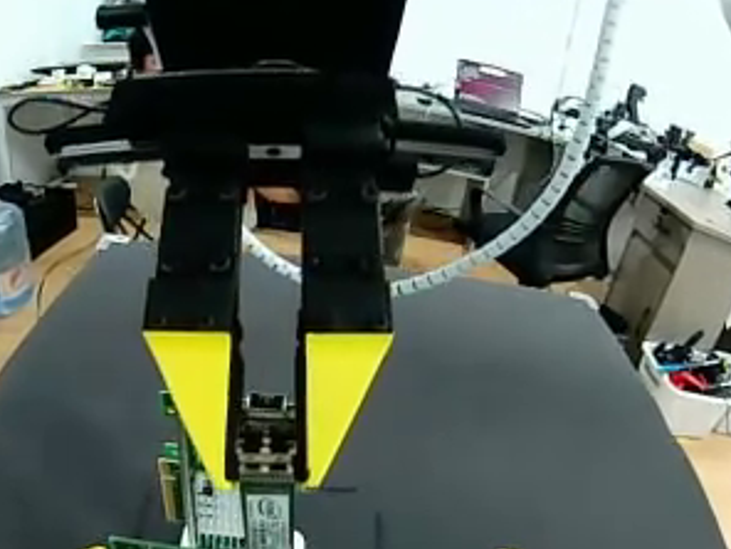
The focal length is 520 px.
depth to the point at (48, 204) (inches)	84.0
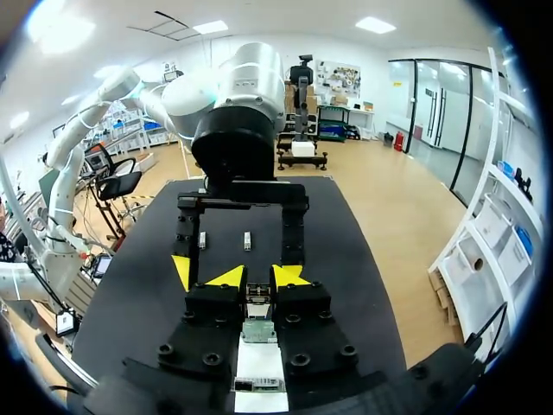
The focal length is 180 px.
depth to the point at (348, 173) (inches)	91.7
